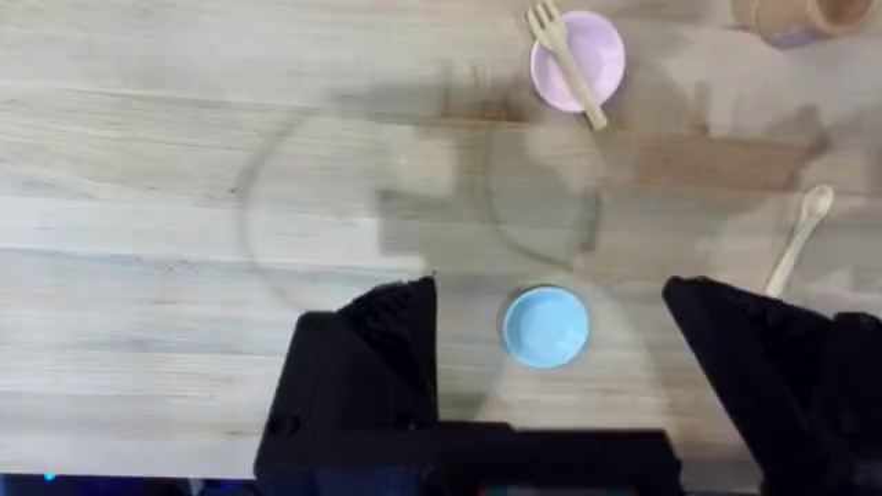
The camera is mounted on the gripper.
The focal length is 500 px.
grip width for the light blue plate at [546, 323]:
8.0 cm
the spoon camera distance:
45.8 cm
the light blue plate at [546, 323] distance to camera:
47.0 cm
